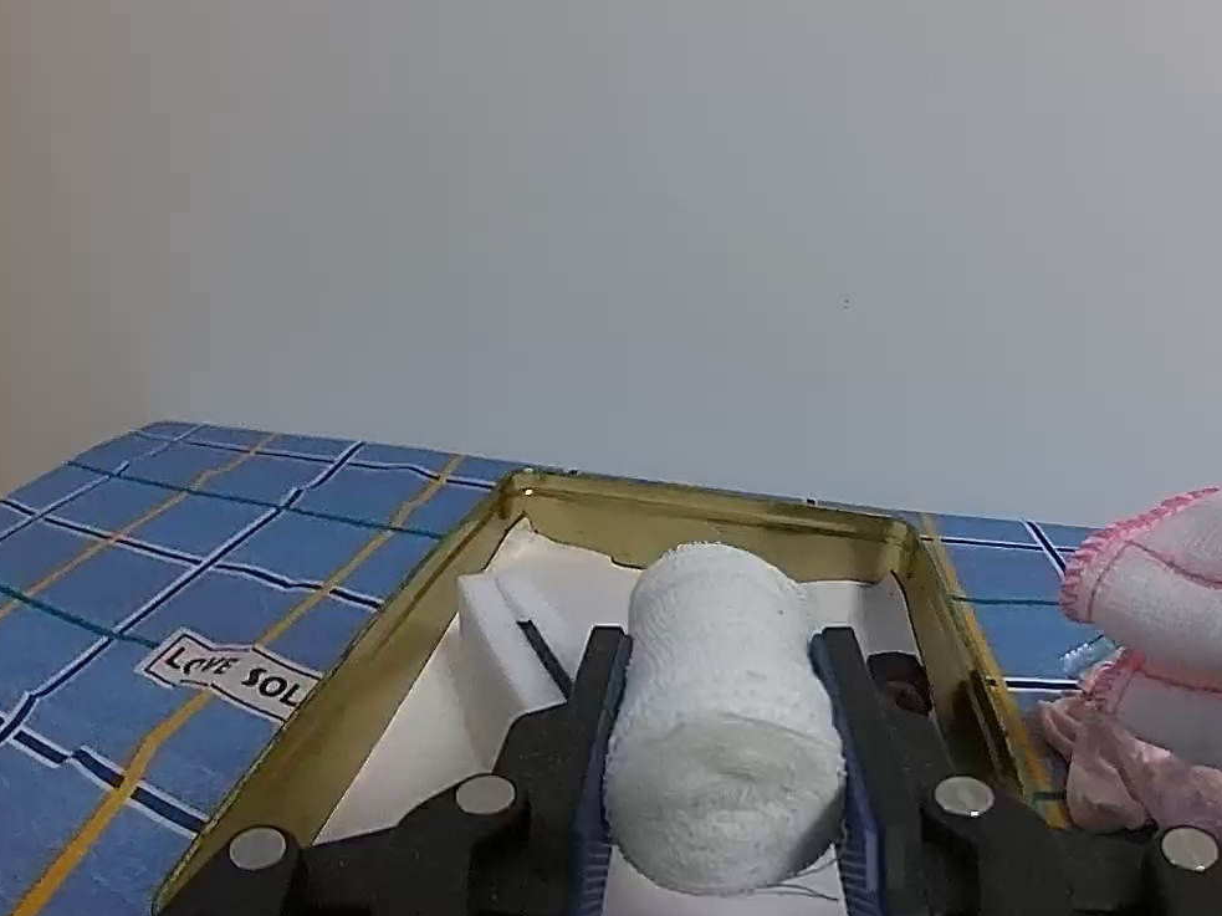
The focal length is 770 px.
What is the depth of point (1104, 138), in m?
0.42
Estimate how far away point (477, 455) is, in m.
0.52
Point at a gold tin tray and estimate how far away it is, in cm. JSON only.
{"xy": [939, 579], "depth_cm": 29.8}
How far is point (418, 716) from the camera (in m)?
0.24
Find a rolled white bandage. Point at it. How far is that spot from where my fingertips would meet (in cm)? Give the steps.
Where the fingertips would meet: pixel (711, 648), depth ≈ 13.1 cm
Rolled white bandage: pixel (724, 747), depth ≈ 8.5 cm
Forward = object depth - fingertip depth = 8.5 - 13.1 = -4.6 cm
Right of the fingertips ≈ 0.2 cm
Down from the fingertips ≈ 0.0 cm
Straight-line distance = sqrt(forward^2 + right^2 + down^2) = sqrt((-4.6)^2 + 0.2^2 + 0.0^2) = 4.6 cm
